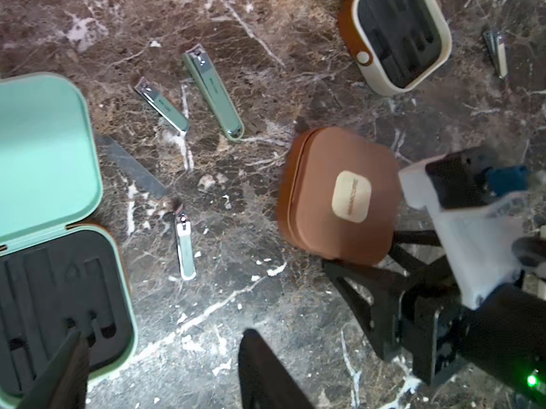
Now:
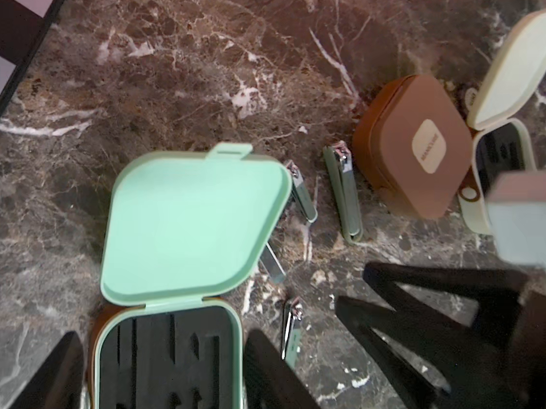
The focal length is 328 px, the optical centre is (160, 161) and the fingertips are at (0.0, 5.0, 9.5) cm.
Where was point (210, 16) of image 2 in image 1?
out of view
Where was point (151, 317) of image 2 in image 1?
[18, 256]
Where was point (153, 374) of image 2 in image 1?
[37, 305]
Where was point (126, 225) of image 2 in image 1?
out of view
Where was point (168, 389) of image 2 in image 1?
[59, 316]
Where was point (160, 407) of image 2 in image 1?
[55, 333]
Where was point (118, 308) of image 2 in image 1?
out of view
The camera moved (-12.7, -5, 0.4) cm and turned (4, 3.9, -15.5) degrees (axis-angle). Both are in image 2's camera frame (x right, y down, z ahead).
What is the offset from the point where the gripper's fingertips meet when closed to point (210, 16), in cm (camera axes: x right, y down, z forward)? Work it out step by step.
In image 1: out of view, so can't triangulate
Estimated depth: about 26.3 cm
Right of the camera: about 4.0 cm
Down from the camera: about -11.0 cm
Offset = (right, down, depth) - fingertips = (4.0, -11.0, 26.3) - (0.0, 5.0, 9.5) = (4.0, -16.0, 16.8) cm
Between the fingers? no
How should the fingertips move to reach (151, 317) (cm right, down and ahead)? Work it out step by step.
In image 1: (18, 256)
Lens distortion: small
Without the rotation = (18, 256) rotated by (-4, -3.9, 15.5) degrees = (-37, 238)
Shift in x = -37 - 151 = -188 px
Pixels from centre = -37 - 160 = -197 px
Depth = (focal length * move right - pixels from centre * move ahead) / shift = (328 * (-12.7) - (-197) * 0.4) / (-188) = (-4165.6 - (-78.8)) / (-188) = -4086.8 / (-188) = 21.7 cm
Right of the camera: about -0.7 cm
Down from the camera: about 9.7 cm
Offset = (right, down, depth) - fingertips = (-0.7, 9.7, 21.7) - (0.0, 5.0, 9.5) = (-0.7, 4.7, 12.2) cm
Between the fingers? no
